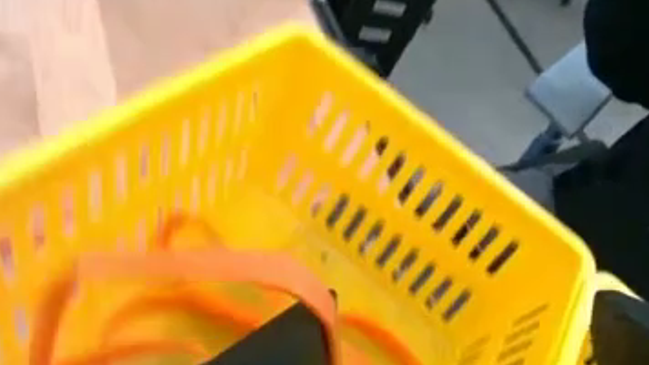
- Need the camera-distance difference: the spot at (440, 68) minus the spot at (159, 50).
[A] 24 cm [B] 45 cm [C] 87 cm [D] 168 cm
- D
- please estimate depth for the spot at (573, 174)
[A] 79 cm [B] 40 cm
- A
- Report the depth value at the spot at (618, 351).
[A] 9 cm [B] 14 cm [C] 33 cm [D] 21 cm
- A
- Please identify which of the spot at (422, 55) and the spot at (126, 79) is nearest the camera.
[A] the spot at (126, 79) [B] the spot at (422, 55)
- A
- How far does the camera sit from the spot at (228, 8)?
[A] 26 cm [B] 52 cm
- B
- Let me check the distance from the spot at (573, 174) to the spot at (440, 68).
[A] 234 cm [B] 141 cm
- B
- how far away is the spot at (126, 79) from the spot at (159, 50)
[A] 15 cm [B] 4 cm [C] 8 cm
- B
